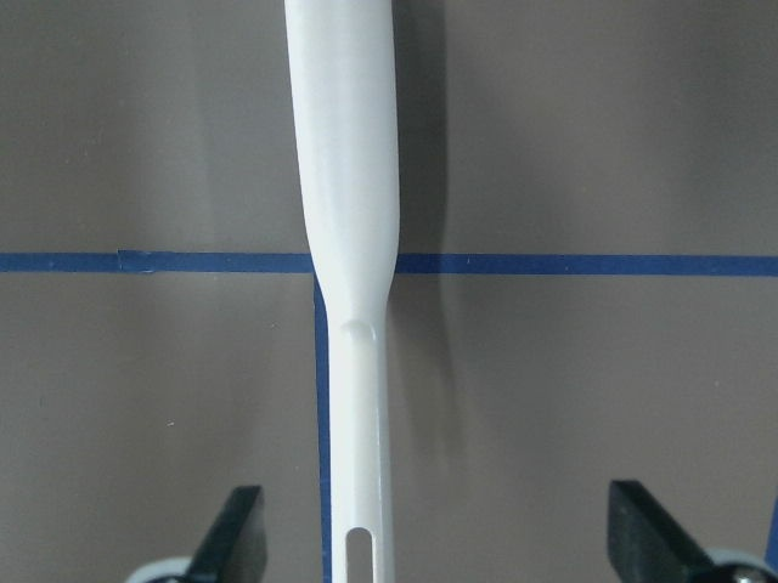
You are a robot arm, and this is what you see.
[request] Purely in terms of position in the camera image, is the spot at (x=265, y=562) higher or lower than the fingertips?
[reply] lower
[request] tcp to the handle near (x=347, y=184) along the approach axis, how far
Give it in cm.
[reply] around 6.1 cm
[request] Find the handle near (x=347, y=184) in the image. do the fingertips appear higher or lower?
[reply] lower
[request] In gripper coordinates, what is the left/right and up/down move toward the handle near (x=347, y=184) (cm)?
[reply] 2.9 cm to the left and 9.4 cm up
